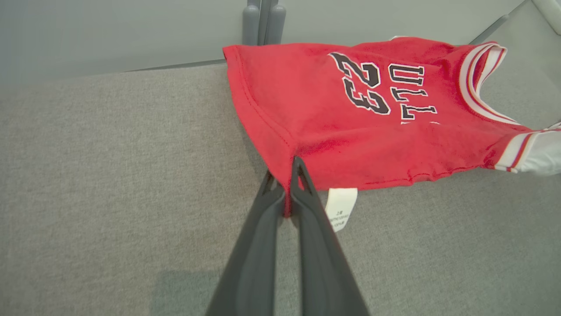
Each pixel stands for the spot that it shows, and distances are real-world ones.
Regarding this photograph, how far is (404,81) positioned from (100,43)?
0.623 meters

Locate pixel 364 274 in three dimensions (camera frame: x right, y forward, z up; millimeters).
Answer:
(80, 199, -118)

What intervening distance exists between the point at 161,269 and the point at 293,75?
23.2cm

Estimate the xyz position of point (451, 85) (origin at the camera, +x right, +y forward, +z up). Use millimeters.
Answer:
(270, 329, 103)

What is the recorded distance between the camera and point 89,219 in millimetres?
176

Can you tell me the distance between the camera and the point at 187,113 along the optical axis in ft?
0.759

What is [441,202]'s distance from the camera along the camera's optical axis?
0.243m

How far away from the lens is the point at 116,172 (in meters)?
0.194

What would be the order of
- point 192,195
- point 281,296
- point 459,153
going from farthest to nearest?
point 459,153 > point 192,195 > point 281,296

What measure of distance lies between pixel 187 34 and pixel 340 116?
1.522 feet

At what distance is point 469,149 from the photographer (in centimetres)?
24.6

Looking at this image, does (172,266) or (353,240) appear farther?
(353,240)

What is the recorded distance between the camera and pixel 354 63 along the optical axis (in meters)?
0.299

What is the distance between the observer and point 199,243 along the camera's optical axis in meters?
0.184

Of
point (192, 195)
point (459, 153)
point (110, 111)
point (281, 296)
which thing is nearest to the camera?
point (281, 296)

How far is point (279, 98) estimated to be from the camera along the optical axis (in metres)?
0.226

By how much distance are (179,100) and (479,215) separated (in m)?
0.378

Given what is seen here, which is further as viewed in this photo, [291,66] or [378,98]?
[378,98]

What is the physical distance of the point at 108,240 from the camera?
0.567 ft

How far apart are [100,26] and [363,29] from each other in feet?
2.261

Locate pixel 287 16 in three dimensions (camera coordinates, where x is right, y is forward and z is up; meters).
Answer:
(0.019, 0.544, 0.346)

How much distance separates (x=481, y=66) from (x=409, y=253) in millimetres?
309

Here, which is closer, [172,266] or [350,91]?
[172,266]
